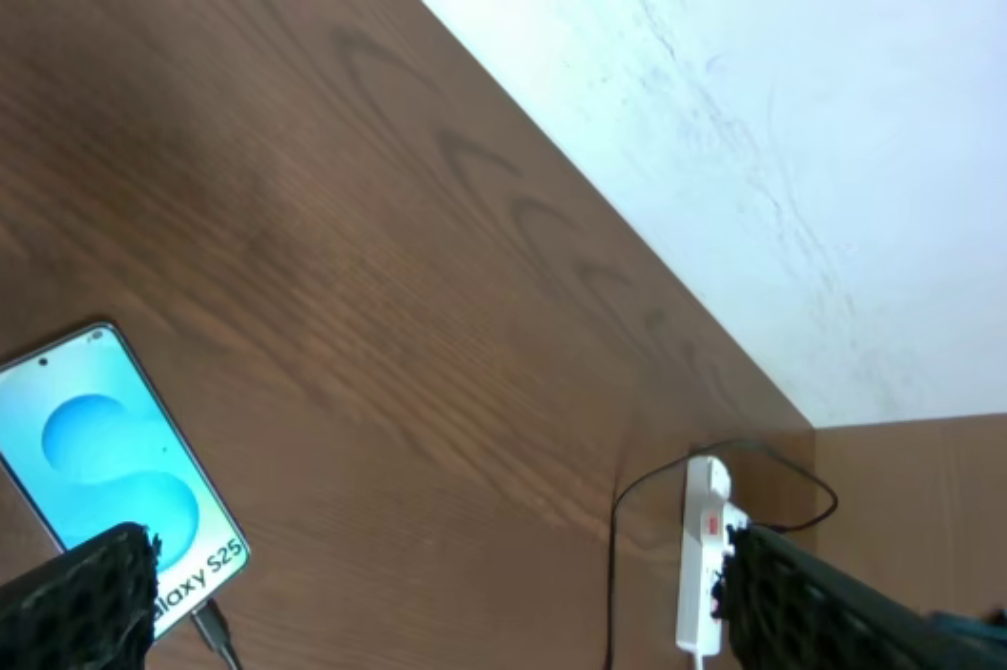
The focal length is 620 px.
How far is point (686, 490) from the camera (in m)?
0.694
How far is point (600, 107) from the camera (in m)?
0.569
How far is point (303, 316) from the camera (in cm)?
38.4
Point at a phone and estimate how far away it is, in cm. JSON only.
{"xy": [65, 410], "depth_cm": 27.8}
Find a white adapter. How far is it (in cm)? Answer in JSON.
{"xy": [712, 514], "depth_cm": 64.9}
